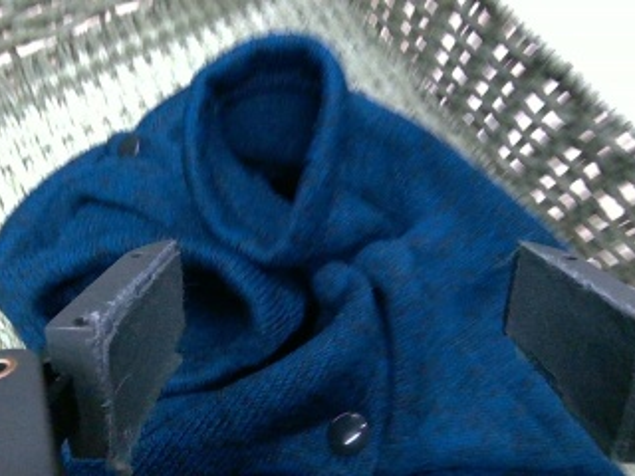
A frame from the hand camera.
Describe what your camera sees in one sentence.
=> A crumpled blue knitted garment with shiny dark buttons lies on a pale, woven-looking surface, with the gripper's two jaws on either side.
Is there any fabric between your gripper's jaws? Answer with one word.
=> Yes
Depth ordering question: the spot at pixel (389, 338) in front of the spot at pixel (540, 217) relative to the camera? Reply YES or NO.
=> YES
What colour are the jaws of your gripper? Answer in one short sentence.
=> They are dark grey.
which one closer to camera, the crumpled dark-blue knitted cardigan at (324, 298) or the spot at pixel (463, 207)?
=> the crumpled dark-blue knitted cardigan at (324, 298)
